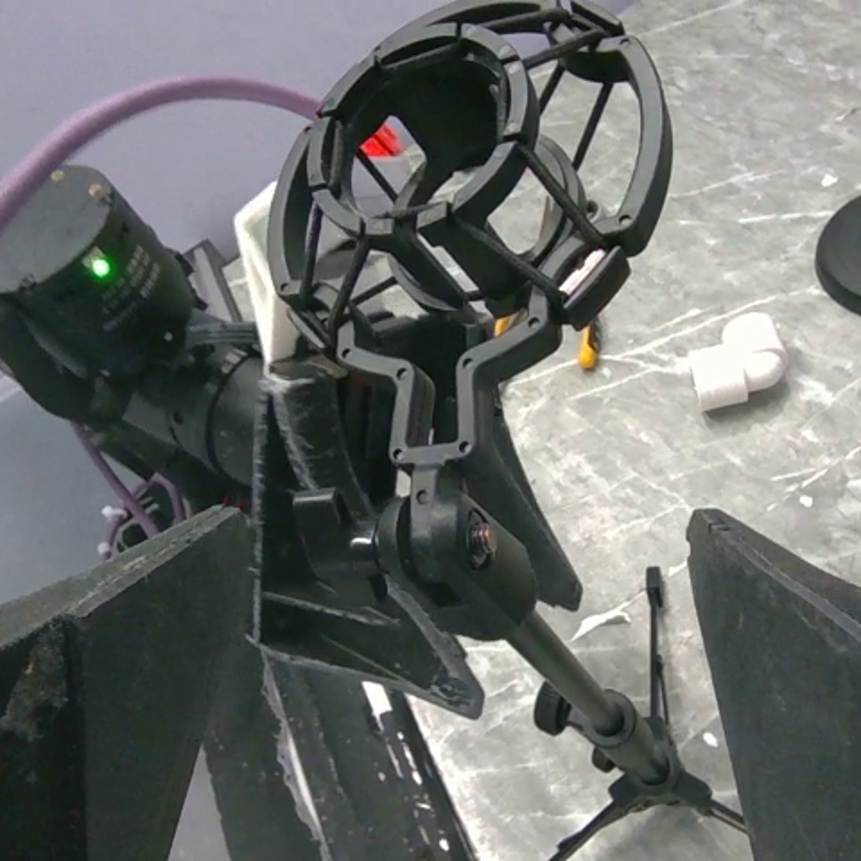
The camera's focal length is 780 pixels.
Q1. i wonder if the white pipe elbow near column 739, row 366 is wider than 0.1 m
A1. No

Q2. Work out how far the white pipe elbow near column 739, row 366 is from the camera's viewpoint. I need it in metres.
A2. It's roughly 0.463 m from the lens.

